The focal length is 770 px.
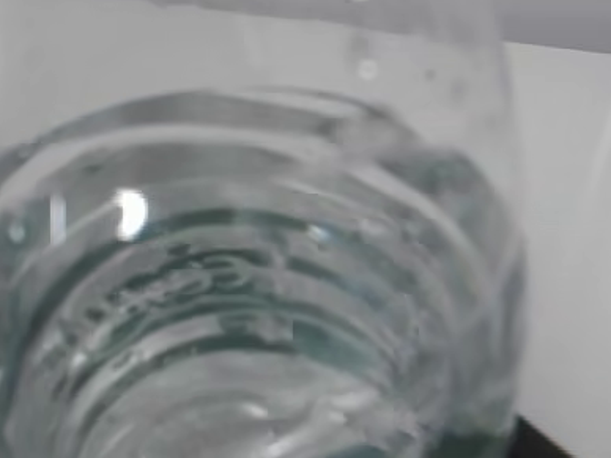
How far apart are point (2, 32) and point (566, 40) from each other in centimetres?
29.1

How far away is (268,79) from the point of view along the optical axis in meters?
0.36

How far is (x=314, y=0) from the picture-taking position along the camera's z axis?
16.10 inches

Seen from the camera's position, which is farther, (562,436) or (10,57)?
(10,57)

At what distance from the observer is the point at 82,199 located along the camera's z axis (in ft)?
0.91

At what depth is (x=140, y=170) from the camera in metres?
0.29

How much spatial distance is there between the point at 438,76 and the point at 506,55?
3.3 centimetres

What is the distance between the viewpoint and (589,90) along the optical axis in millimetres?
326

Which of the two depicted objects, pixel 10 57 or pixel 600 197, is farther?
pixel 10 57

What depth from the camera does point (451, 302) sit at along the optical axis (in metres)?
0.23

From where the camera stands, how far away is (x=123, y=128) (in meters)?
0.32

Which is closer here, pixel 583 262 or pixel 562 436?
pixel 562 436

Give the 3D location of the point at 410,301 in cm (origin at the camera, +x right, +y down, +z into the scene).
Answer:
(3.0, 2.1, 22.9)

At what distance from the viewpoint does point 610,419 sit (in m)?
0.19

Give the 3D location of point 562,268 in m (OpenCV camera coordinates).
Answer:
(0.075, 0.012, 0.235)

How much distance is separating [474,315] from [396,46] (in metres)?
0.19

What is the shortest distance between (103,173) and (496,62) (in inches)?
7.11
